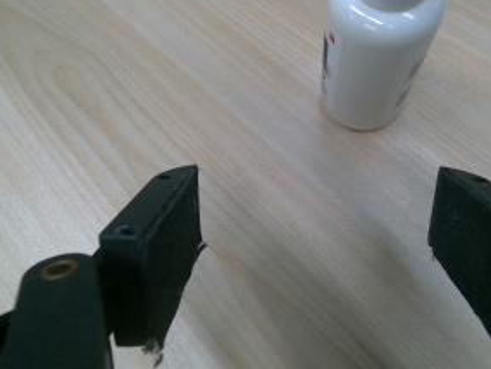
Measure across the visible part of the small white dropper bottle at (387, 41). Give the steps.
Physical span ≈ 2.8 cm
Edges: (326, 39), (429, 44)
Span in the image = sqrt((429 - 326)^2 + (44 - 39)^2) = 103 px
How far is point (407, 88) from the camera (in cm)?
12.0
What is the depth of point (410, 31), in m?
0.09
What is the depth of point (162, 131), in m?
0.14
